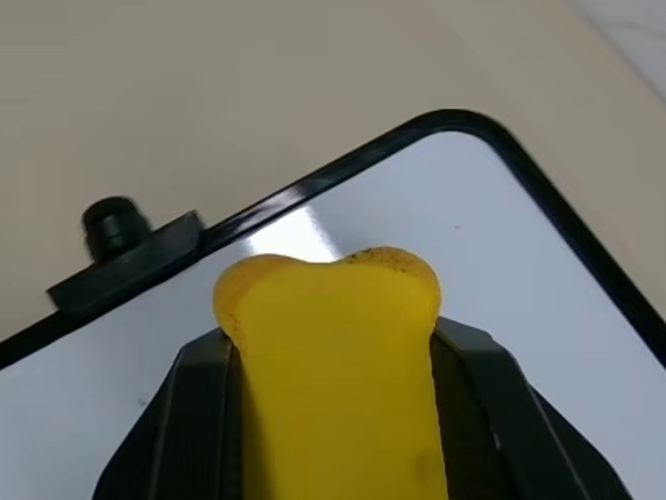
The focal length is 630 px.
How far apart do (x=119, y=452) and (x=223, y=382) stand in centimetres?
1.7

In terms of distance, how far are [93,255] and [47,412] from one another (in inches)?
1.26

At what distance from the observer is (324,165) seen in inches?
5.11

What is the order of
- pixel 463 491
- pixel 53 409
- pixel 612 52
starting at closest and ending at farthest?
pixel 463 491 → pixel 53 409 → pixel 612 52

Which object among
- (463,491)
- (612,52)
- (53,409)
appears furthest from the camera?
(612,52)

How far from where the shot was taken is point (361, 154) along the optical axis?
0.129 m

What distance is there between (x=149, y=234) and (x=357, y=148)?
0.045 metres

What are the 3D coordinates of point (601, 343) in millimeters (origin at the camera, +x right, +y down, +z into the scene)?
(47, 17, 116)

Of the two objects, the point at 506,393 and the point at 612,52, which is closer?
the point at 506,393

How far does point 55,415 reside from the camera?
11.1 cm

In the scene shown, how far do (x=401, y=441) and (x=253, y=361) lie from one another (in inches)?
0.90

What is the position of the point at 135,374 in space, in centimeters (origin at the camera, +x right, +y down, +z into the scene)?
(-3.7, 2.3, 11.3)

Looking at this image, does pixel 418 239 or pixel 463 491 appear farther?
pixel 418 239

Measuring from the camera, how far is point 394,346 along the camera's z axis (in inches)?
3.58

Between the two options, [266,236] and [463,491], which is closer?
[463,491]

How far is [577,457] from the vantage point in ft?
0.233

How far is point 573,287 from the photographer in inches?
4.72

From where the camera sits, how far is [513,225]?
0.124m

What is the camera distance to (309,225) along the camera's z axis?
124 millimetres

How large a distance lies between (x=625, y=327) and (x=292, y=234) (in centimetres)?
6.3

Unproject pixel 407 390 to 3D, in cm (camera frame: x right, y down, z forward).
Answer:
(1.0, 2.0, 8.9)

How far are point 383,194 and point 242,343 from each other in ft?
0.165

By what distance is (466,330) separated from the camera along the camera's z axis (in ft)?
0.320
